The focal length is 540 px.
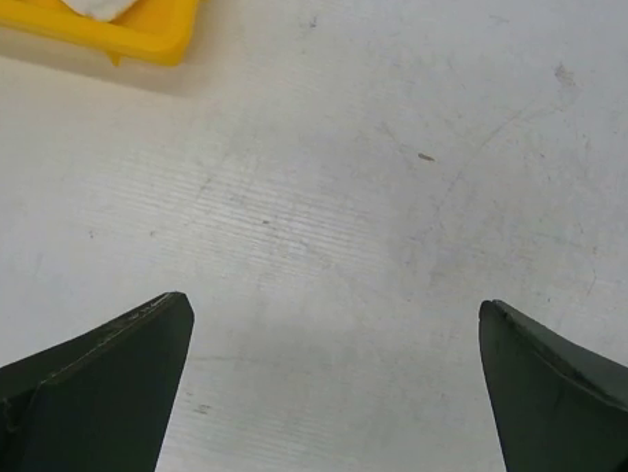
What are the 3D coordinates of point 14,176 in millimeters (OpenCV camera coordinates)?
(-194, -39, 362)

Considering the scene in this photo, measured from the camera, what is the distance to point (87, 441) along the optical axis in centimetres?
9.6

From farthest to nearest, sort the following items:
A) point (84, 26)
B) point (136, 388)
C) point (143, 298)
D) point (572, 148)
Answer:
point (572, 148) → point (143, 298) → point (84, 26) → point (136, 388)

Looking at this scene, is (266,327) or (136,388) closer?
(136,388)

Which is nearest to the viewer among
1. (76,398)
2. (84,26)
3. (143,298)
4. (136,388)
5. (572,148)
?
(76,398)

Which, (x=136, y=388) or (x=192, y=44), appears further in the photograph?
(x=192, y=44)

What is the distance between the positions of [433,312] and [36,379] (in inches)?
12.54

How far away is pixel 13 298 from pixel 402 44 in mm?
316

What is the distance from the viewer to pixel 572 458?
83 mm

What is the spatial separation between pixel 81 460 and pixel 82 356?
0.059 feet

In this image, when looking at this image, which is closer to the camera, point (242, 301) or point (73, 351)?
point (73, 351)

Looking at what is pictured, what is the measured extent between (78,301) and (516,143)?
32.5 cm

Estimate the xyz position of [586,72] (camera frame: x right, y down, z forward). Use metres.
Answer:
(0.210, -0.127, 0.403)

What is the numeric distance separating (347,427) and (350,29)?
0.922 ft

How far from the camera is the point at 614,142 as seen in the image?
40.0 cm

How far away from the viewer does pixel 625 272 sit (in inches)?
15.46

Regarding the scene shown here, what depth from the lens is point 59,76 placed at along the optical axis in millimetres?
370

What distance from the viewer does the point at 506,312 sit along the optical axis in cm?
12.5

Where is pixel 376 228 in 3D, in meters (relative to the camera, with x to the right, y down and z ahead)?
(0.044, -0.005, 0.380)

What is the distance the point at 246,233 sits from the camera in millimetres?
371

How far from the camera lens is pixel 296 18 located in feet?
1.271

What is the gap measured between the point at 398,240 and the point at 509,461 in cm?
26.9

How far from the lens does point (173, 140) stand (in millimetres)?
373
